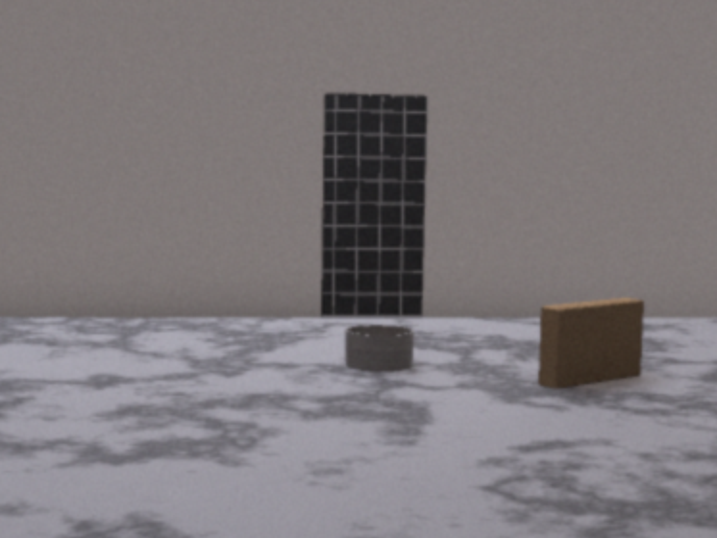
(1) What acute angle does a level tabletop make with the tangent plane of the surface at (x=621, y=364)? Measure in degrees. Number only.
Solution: 90
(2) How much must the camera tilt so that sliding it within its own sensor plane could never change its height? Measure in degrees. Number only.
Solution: 84
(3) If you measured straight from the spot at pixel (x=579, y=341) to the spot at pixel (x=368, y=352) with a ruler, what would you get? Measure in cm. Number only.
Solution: 13
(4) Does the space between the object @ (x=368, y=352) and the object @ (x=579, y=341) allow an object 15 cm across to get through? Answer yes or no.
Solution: no
